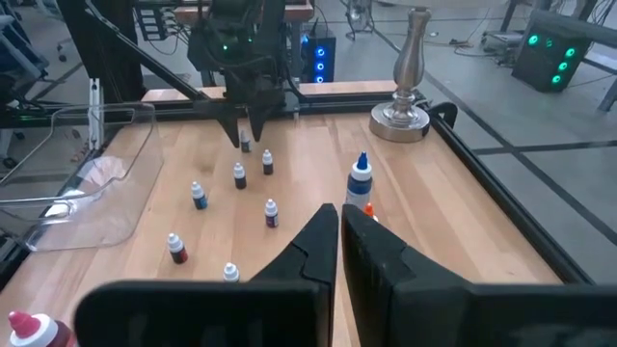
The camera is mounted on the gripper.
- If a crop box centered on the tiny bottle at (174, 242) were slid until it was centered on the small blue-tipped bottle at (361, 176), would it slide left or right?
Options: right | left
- right
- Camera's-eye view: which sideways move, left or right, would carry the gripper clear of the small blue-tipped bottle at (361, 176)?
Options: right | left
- left
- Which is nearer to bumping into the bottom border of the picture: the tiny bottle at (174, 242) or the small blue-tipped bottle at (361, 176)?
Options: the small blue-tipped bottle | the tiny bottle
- the tiny bottle
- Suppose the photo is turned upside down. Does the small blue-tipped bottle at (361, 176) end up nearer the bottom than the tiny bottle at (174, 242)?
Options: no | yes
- yes
